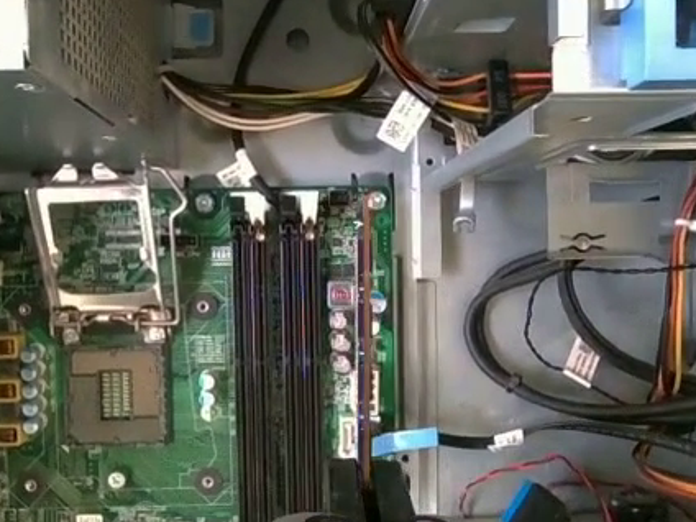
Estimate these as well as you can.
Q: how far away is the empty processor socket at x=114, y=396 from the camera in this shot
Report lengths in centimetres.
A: Somewhere near 26.8 centimetres.
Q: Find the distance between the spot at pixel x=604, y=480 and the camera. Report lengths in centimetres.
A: The camera is 29.1 centimetres from the spot at pixel x=604, y=480.
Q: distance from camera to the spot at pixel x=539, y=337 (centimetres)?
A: Around 29.5 centimetres.
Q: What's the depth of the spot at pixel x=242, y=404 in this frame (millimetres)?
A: I'd say 267 millimetres.
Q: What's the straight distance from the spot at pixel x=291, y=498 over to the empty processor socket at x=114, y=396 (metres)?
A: Around 0.086 metres, point to point.
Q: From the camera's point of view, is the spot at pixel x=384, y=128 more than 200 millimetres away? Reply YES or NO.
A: YES
